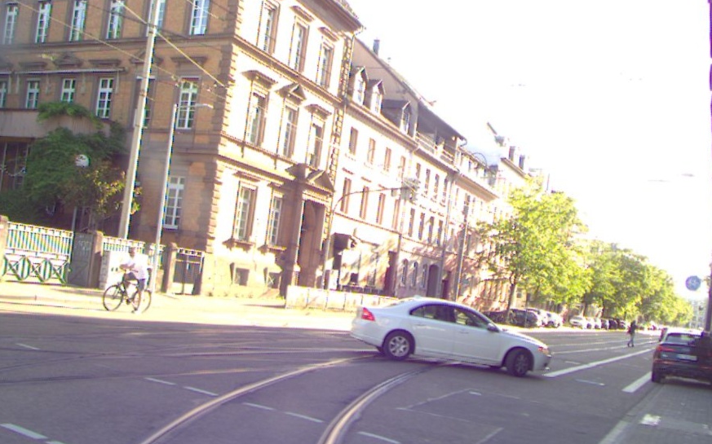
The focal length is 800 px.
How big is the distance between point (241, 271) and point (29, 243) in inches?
506

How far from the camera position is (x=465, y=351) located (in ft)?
60.2

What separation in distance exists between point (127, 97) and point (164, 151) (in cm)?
381

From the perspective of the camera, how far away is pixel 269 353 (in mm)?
15195

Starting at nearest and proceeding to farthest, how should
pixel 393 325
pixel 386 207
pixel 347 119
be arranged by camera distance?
pixel 393 325
pixel 347 119
pixel 386 207

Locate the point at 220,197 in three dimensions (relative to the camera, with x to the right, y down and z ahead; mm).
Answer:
(-5973, -1005, 35510)

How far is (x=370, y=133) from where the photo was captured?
49526 millimetres

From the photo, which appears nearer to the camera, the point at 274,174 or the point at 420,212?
the point at 274,174

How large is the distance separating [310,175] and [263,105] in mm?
4935

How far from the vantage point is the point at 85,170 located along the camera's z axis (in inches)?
1228

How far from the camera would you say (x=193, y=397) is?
359 inches

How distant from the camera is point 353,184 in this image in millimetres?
48061

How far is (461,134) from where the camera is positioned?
211ft

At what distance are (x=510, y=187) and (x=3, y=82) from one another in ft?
135

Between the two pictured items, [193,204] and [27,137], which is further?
[27,137]

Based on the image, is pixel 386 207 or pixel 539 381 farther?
pixel 386 207

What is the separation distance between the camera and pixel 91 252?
28.4 m

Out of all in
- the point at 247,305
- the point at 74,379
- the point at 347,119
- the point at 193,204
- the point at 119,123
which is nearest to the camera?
the point at 74,379

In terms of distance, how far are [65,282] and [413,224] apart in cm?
3367

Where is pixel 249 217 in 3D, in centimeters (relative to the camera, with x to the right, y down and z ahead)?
(-507, -16, 3809)

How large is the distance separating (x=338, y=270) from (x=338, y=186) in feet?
14.9

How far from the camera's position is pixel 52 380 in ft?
29.7

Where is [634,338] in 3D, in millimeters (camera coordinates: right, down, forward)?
(19138, 7743, 54956)
